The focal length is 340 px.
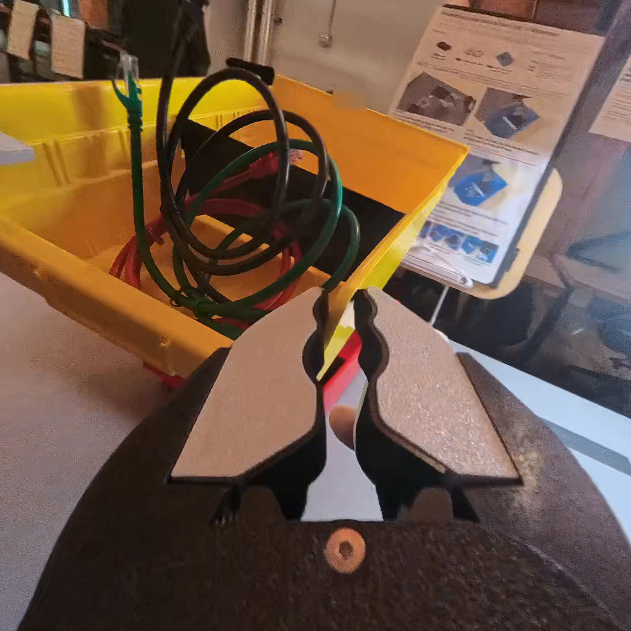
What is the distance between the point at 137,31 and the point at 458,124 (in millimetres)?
482

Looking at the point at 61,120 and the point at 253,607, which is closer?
the point at 253,607

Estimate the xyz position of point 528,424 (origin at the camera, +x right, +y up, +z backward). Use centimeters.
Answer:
(4.7, -2.4, -6.9)

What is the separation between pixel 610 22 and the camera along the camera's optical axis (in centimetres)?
94.8

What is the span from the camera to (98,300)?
16.0 centimetres

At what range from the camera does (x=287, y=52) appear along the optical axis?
463.9 centimetres

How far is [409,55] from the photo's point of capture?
397.2 cm

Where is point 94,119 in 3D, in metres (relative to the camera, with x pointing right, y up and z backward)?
(-0.133, 0.120, -0.220)

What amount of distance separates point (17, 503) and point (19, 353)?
199 mm

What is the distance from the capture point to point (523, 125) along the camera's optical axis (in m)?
0.51

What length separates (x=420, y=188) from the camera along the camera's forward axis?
0.32 metres

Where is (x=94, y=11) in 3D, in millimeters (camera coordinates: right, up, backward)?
(-2132, 2977, -3521)

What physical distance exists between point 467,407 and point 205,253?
0.541 ft

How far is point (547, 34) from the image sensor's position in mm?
519

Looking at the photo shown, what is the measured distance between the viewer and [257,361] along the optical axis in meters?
0.09

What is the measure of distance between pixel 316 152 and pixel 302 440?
17.1 centimetres

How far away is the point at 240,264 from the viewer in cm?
18.9

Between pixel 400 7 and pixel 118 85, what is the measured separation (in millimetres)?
5162
